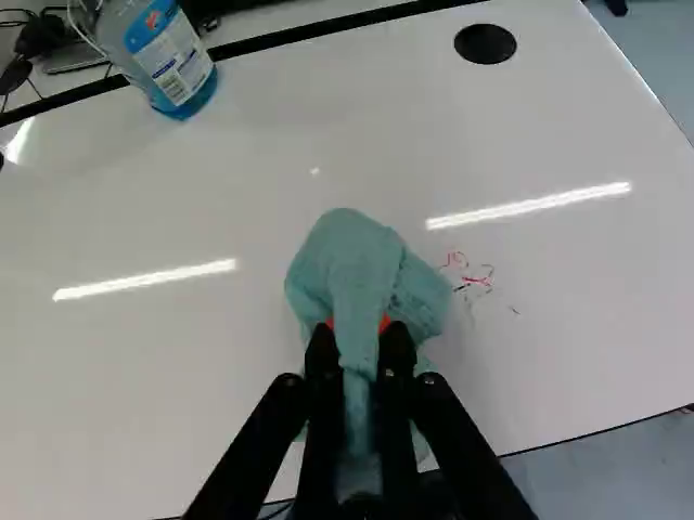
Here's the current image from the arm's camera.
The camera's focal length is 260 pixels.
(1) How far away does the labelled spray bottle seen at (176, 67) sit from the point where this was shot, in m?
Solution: 0.33 meters.
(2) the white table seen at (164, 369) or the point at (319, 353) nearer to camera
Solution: The point at (319, 353).
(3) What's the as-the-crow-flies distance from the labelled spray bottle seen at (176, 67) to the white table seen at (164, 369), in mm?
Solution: 376 millimeters.
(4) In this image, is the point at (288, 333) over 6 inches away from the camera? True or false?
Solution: True.
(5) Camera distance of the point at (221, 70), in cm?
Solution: 41 centimeters.
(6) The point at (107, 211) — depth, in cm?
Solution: 35 centimeters.
